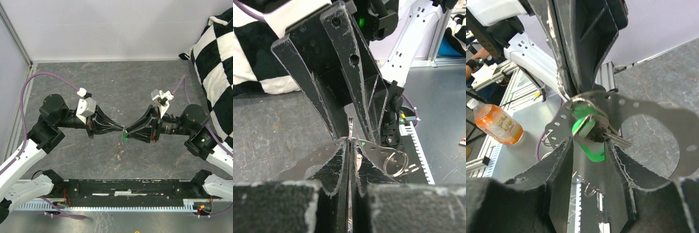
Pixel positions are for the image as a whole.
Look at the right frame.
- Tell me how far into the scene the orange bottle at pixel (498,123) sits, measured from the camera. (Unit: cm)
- approximately 68.5 centimetres
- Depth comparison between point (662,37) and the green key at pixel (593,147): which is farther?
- point (662,37)
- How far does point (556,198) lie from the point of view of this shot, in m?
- approximately 0.074 metres
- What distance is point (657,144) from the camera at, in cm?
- approximately 47.5 centimetres
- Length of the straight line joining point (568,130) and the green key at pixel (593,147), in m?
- approximately 0.021 metres
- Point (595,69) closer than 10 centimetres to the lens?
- no
